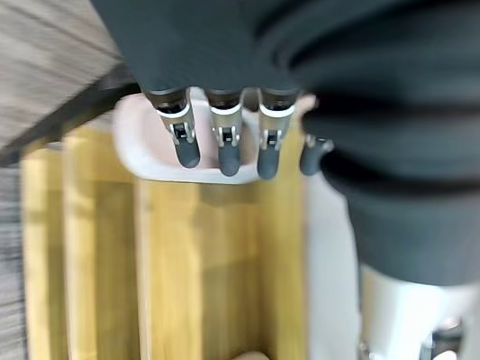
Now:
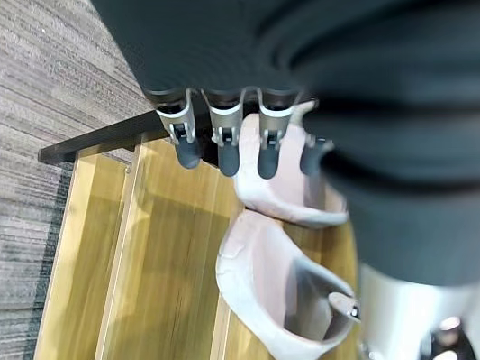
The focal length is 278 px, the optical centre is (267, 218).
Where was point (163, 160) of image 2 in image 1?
[94, 146]
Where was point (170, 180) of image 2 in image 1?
[107, 166]
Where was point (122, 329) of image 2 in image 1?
[89, 302]
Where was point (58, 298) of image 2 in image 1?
[38, 286]
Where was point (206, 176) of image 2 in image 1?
hidden
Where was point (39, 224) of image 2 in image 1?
[7, 224]
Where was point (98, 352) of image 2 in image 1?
[72, 323]
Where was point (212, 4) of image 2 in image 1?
on the gripper
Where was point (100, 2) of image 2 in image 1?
on the gripper
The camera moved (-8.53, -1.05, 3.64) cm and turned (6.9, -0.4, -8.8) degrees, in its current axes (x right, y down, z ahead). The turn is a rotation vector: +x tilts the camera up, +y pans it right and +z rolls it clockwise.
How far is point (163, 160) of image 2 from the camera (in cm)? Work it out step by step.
Match in image 1: (94, 146)
Lens distortion: small
Without the rotation = (94, 146) rotated by (-6.9, 0.4, 8.8) degrees = (112, 157)
Parallax in x = 112 − 163 = -51 px
Pixels from centre = 112 − 267 = -155 px
Depth = (focal length × move right − pixels from centre × move ahead) ÷ parallax = (278 × (-8.53) − (-155) × 3.64) ÷ (-51) = (-2371.34 − (-564.2)) ÷ (-51) = -1807.14 ÷ (-51) = 35.4 cm
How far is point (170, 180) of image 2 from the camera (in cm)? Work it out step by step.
Match in image 1: (107, 166)
Lens distortion: small
Without the rotation = (107, 166) rotated by (-6.9, 0.4, 8.8) degrees = (120, 177)
Parallax in x = 120 − 170 = -50 px
Pixels from centre = 120 − 267 = -147 px
Depth = (focal length × move right − pixels from centre × move ahead) ÷ parallax = (278 × (-8.53) − (-147) × 3.64) ÷ (-50) = (-2371.34 − (-535.08)) ÷ (-50) = -1836.26 ÷ (-50) = 36.7 cm
